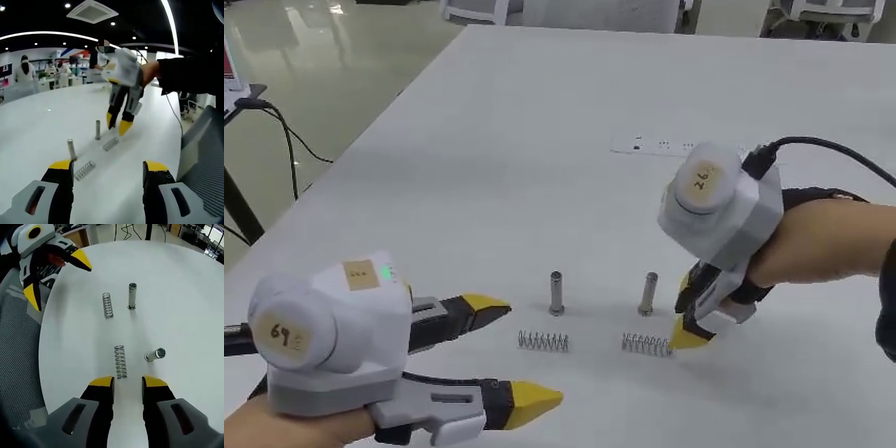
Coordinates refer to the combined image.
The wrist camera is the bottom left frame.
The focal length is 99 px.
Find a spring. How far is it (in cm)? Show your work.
Position in the image: (120, 361)
Edge pixels: (118, 345), (122, 379)
Size in the image = √((122 - 118)² + (379 - 345)²) = 34 px
Physical size ≈ 5.6 cm
Distance from the camera = focal length × physical size / size in the image = 99 × 5.6 / 34 = 16.3 cm
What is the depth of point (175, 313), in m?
0.18
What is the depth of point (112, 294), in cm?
19.6
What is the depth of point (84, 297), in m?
0.20
